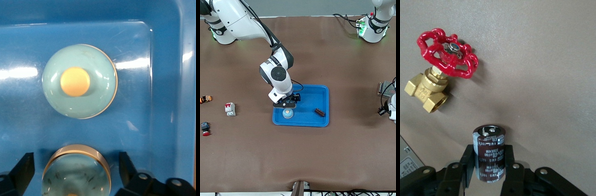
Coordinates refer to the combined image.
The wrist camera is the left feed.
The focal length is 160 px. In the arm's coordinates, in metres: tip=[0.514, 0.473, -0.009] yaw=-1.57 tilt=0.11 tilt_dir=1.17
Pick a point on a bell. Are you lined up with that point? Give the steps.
Bell: at (79, 81)
Spot straight below the gripper: (76, 156)
Gap right in the picture ≈ 0.012 m
Gap up in the picture ≈ 0.075 m
Picture right, in the arm's axes = (cos(yaw), sin(yaw)) = (cos(-1.57), sin(-1.57)) = (0.001, -1.000)
Picture up, in the arm's axes = (-sin(yaw), cos(yaw)) = (1.000, 0.001)
Move = gap right × picture right + gap up × picture up = 0.012 × (0.001, -1.000) + 0.075 × (1.000, 0.001) = (0.075, -0.012) m
Target = tip + move = (0.514, 0.473) + (0.075, -0.012) = (0.589, 0.461) m
Length of the move = √(0.075² + (-0.012)²) = 0.076 m
Lined up (within 0.02 m)? 0.076 ≥ 0.02, so no
